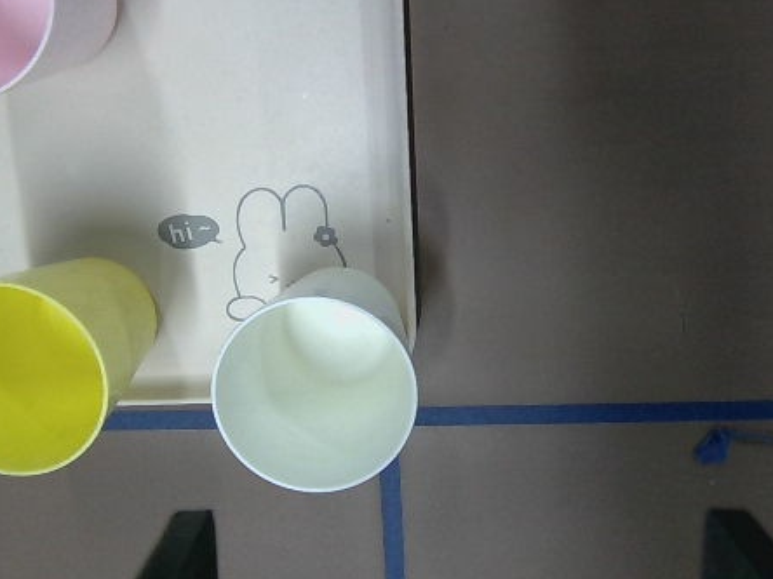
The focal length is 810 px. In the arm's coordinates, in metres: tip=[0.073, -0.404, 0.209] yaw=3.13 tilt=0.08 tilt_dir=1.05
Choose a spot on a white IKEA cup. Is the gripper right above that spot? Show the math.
White IKEA cup: at (314, 383)
Going straight down, the gripper lands at: (452, 276)
Offset right in the image ~ -0.065 m
Offset up in the image ~ -0.049 m
Image right, in the arm's axes = (cos(yaw), sin(yaw)) = (cos(3.13), sin(3.13)) = (-1.000, 0.012)
Image up, in the arm's axes = (-sin(yaw), cos(yaw)) = (-0.012, -1.000)
Move = offset right * image right + offset up * image up = -0.065 * (-1.000, 0.012) + (-0.049) * (-0.012, -1.000) = (0.066, 0.048) m
Target = tip + move = (0.073, -0.404) + (0.066, 0.048) = (0.139, -0.356) m
Distance to move = sqrt(0.066**2 + 0.048**2) = 0.082 m
Lined up (within 0.02 m)? 0.082 >= 0.02, so no
